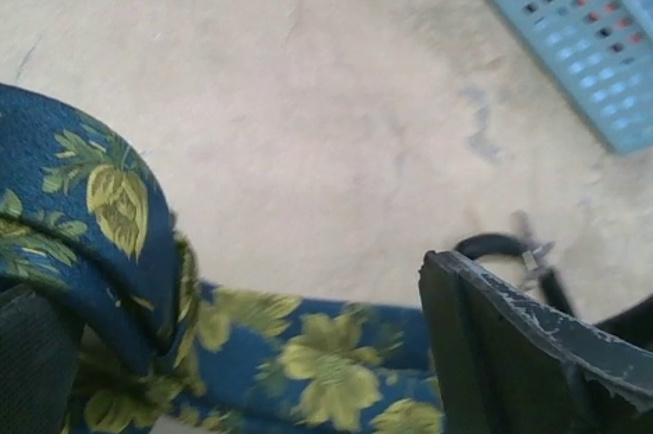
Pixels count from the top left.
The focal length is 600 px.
How far is the blue basket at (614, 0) from the end effector fingertips?
a: 28.6 inches
b: 14.6 inches
c: 7.4 inches
d: 3.8 inches
-> b
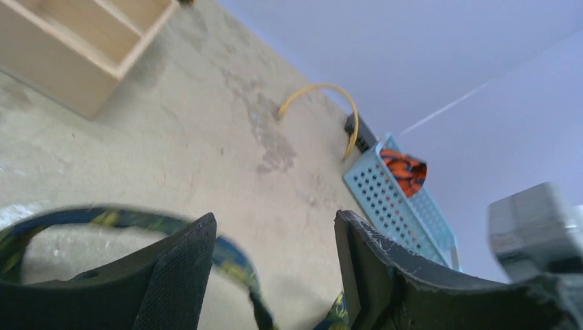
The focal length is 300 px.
How far is the blue basket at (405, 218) from the end effector fingertips?
a: 7.8 inches
b: 36.3 inches
c: 16.8 inches
-> c
